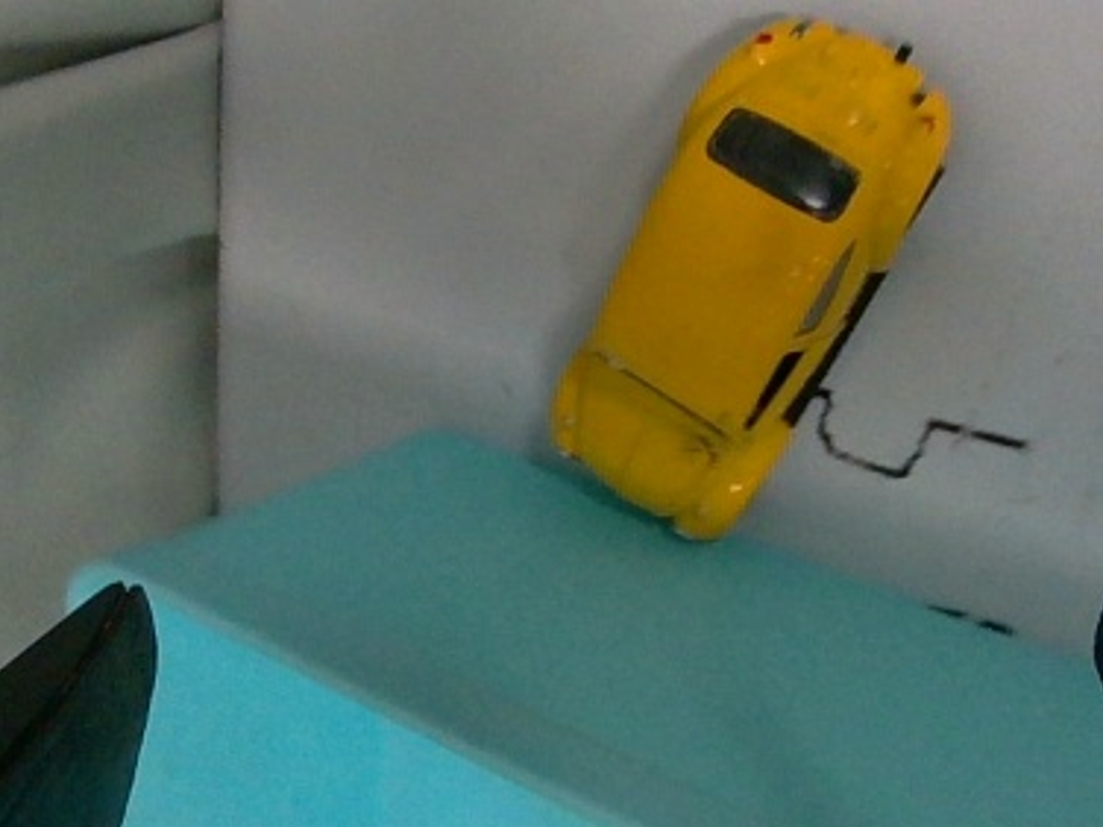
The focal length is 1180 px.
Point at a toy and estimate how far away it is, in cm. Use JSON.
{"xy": [755, 271], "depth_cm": 20.9}
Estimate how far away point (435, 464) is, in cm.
27.6
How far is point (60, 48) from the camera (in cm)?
25.5
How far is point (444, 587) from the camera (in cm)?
22.6
